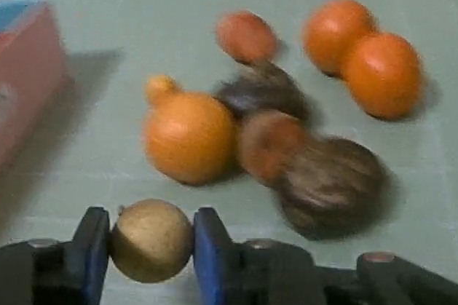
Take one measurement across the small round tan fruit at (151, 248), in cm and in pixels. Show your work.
True size ≈ 2.1 cm
Edge pixels: (151, 199), (151, 283)
Size in the image = 283 - 199 = 84 px
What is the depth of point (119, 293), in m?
0.190
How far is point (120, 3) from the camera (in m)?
0.483
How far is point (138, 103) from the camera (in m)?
0.316
